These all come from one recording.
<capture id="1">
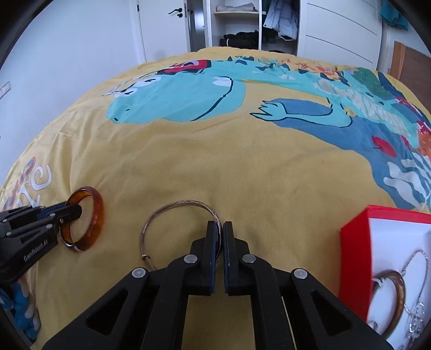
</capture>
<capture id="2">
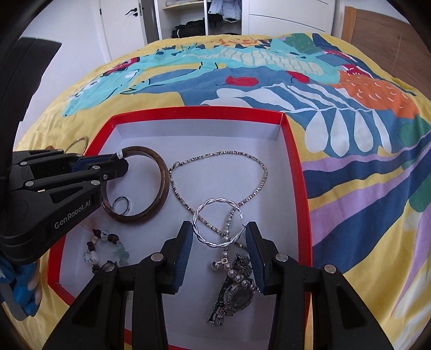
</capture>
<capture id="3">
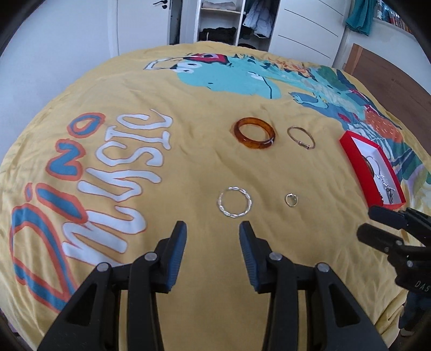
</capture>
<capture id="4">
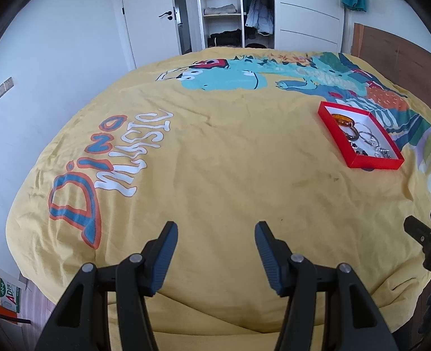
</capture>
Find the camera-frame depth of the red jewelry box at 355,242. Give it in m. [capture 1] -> 0.080 metres
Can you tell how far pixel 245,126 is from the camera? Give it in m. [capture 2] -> 0.166 metres
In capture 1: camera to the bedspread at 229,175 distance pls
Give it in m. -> 0.155 metres
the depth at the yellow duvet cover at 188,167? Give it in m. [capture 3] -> 0.218 metres
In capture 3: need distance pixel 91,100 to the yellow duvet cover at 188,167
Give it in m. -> 0.358 metres
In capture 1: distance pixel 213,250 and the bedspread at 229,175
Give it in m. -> 0.080 metres
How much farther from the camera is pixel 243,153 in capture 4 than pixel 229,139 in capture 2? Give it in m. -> 0.133 metres
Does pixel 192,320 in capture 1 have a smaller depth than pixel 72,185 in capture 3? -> yes
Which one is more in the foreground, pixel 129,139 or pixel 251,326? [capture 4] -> pixel 251,326
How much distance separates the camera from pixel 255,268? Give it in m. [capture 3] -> 0.072 metres
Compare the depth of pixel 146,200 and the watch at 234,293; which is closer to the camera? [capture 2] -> the watch at 234,293
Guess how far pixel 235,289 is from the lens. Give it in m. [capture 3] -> 0.134 metres
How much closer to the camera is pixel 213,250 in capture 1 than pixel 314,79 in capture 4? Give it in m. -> 0.479 metres
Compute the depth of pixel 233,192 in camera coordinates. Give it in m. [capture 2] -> 0.145 metres
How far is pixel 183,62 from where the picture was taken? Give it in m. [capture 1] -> 0.527 metres
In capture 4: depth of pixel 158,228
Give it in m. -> 0.215 metres
